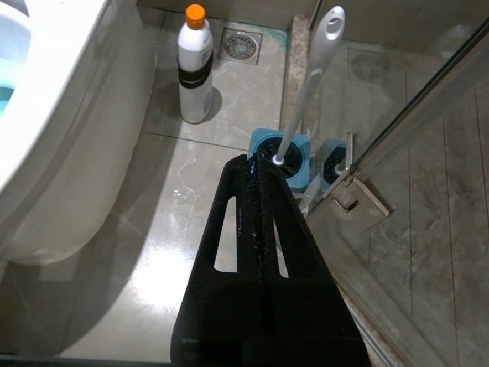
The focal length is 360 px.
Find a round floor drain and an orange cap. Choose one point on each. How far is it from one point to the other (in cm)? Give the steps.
Round floor drain: pixel (239, 44), depth ≈ 86.0 cm
Orange cap: pixel (195, 14), depth ≈ 55.2 cm
Offset across the image ≈ 11.5 cm
Depth offset = 86.0 - 55.2 = 30.8 cm
Straight-line distance = sqrt(offset across the image^2 + depth offset^2) = sqrt(11.5^2 + 30.8^2) = 32.9 cm
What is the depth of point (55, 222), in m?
0.54
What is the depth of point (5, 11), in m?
0.45
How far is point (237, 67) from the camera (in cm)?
83.7
